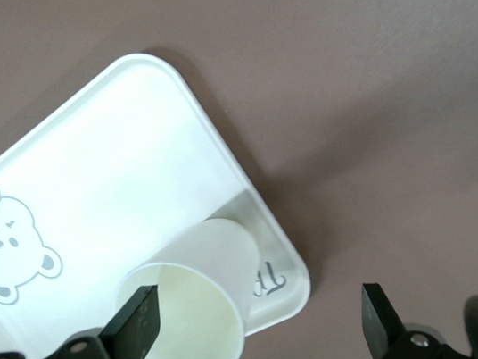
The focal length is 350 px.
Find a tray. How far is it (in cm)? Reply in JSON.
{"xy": [129, 164], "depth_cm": 25.8}
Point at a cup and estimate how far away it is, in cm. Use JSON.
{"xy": [204, 271], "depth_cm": 17.8}
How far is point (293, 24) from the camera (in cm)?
21.9
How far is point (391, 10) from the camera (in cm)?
20.8
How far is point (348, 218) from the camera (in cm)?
24.6
